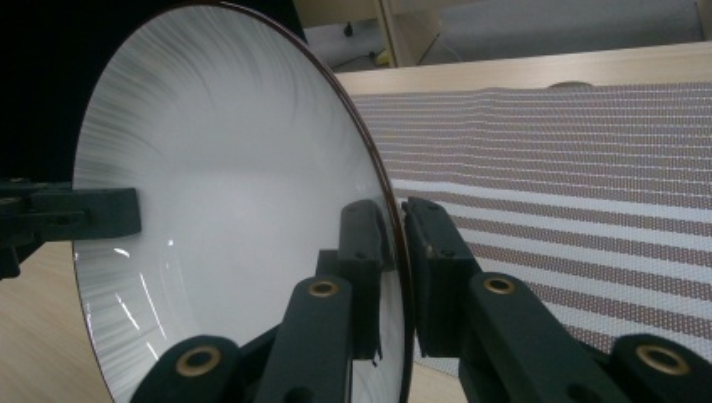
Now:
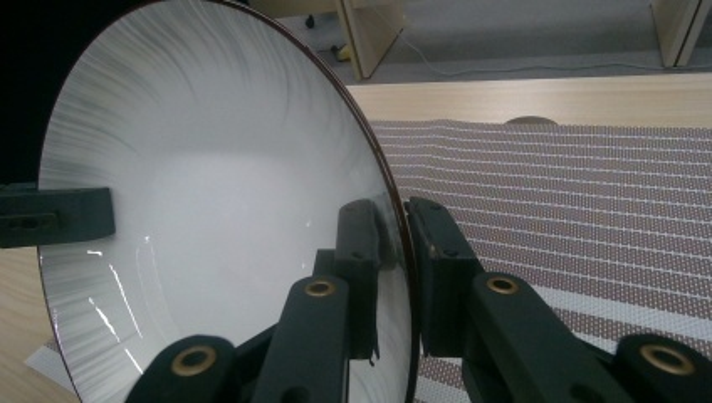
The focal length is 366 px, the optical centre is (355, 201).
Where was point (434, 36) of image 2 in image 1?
[470, 39]
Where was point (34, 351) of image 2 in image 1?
hidden
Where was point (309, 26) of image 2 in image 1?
[348, 34]
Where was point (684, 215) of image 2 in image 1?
[703, 144]
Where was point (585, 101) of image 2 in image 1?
[619, 68]
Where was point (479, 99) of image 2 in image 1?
[524, 72]
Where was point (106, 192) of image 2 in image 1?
moved
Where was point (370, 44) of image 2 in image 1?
[408, 48]
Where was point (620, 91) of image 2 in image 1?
[652, 58]
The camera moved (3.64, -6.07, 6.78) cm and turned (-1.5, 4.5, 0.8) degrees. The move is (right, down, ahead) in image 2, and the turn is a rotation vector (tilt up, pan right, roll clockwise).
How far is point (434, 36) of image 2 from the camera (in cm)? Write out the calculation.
Match in image 1: (470, 39)
Lens distortion: small
Corrected for the turn = (470, 39) rotated by (1.5, -4.5, -0.8) degrees = (438, 30)
Parallax in y = 30 - 36 = -6 px, too small to triangulate
Estimated depth ~ 192.6 cm
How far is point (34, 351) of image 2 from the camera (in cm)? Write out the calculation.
Match in image 1: hidden, so can't triangulate
Estimated depth ~ 27.3 cm
